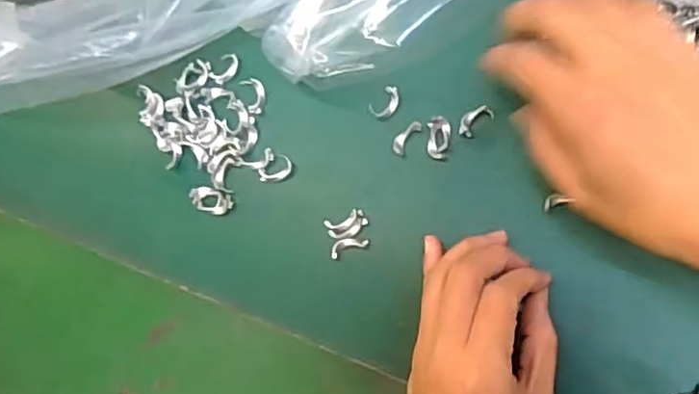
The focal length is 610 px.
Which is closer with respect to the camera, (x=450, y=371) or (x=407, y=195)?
(x=450, y=371)

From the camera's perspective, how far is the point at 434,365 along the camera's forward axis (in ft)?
0.86

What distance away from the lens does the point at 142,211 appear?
1.155ft

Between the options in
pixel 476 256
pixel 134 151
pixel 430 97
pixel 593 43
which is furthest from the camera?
pixel 134 151

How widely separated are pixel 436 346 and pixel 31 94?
20.1cm

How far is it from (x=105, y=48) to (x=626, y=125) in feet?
0.73

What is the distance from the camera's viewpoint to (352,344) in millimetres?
312

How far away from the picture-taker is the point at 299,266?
325 millimetres

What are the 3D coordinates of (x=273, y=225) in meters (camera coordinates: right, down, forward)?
(-0.040, 0.016, 0.332)

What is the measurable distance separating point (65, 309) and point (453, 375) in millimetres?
1024

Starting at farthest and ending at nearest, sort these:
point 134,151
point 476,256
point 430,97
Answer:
point 134,151 → point 430,97 → point 476,256

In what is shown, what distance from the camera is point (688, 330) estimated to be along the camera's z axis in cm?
28.2

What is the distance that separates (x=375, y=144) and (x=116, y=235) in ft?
0.51

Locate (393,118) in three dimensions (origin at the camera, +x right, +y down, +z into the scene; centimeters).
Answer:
(2.4, -4.1, 32.4)

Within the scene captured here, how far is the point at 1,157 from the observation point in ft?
1.21

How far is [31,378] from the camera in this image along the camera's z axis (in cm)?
115.1

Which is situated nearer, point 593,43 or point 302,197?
point 593,43

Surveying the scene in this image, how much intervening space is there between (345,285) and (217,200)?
84mm

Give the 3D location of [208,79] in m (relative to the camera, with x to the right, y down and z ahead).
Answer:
(-0.077, -0.064, 0.348)

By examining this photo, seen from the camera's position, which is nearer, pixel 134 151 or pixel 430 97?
pixel 430 97

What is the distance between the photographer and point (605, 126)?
8.87 inches

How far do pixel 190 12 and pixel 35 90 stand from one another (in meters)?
0.08

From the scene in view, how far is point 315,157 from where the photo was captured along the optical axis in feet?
1.09
